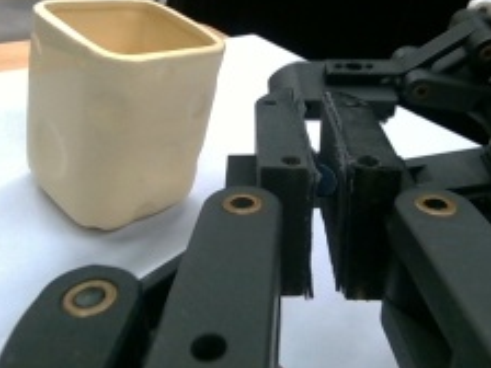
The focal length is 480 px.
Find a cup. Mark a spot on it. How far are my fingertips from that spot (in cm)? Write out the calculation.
Where the fingertips would meet: pixel (303, 135), depth ≈ 11.2 cm
Cup: pixel (119, 112), depth ≈ 22.8 cm
Ahead = object depth - fingertip depth = 22.8 - 11.2 = 11.6 cm
Right of the fingertips ≈ -7.8 cm
Down from the fingertips ≈ -0.9 cm
Total distance = √(ahead² + right² + down²) = √(11.6² + (-7.8)² + (-0.9)²) = 14.0 cm
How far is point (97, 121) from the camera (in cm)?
23.1
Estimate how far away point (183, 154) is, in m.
0.28
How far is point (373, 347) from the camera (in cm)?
24.9
